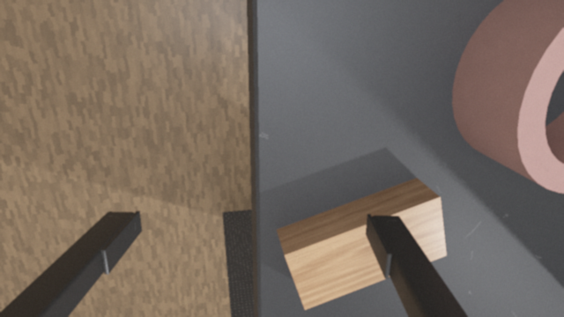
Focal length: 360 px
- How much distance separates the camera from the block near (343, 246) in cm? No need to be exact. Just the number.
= 20
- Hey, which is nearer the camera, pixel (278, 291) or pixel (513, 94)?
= pixel (513, 94)
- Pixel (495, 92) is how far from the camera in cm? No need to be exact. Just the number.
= 17
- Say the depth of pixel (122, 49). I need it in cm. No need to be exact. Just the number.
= 92
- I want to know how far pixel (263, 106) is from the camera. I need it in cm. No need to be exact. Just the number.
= 19
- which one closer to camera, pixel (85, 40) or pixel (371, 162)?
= pixel (371, 162)
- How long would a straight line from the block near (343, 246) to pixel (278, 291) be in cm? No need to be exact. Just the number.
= 7
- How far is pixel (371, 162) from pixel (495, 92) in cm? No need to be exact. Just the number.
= 7
